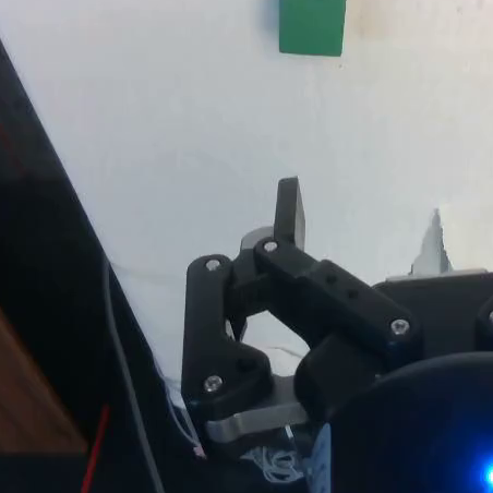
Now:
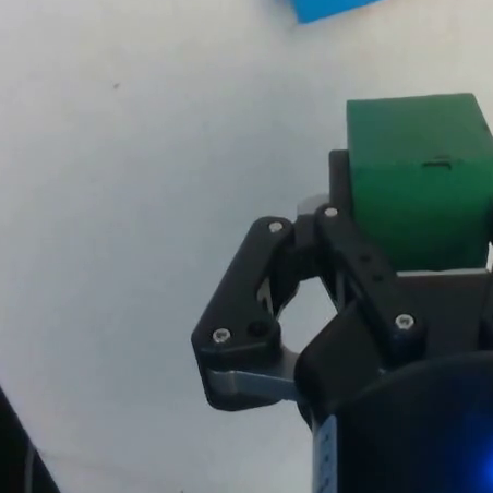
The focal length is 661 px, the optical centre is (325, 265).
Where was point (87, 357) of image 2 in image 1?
[155, 186]
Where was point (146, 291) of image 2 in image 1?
[205, 132]
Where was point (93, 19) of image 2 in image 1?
out of view
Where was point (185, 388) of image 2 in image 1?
[232, 215]
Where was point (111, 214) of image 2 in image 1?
[181, 65]
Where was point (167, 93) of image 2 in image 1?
out of view
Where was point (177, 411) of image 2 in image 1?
[224, 235]
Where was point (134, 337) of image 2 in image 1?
[193, 171]
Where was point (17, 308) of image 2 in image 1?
[101, 143]
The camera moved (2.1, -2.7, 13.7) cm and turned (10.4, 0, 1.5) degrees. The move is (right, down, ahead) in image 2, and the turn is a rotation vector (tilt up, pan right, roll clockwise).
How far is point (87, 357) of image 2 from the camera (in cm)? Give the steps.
Match in image 1: (155, 186)
Lens distortion: small
Without the rotation = (155, 186) rotated by (-10.4, 0, -1.5) degrees = (155, 311)
Disparity in x = 155 − 87 = 68 px
Pixels from centre = 155 − 325 = -170 px
Depth = (focal length × move right − pixels from centre × move ahead) / disparity = (661 × 2.1 − (-170) × 13.7) / 68 = (1388.1 − (-2329)) / 68 = 3717.1 / 68 = 54.7 cm
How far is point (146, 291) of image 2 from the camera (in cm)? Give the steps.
Match in image 1: (205, 132)
Lens distortion: small
Without the rotation = (205, 132) rotated by (-10.4, 0, -1.5) degrees = (205, 257)
Disparity in x = 205 − 146 = 59 px
Pixels from centre = 205 − 325 = -120 px
Depth = (focal length × move right − pixels from centre × move ahead) / disparity = (661 × 2.1 − (-120) × 13.7) / 59 = (1388.1 − (-1644)) / 59 = 3032.1 / 59 = 51.4 cm
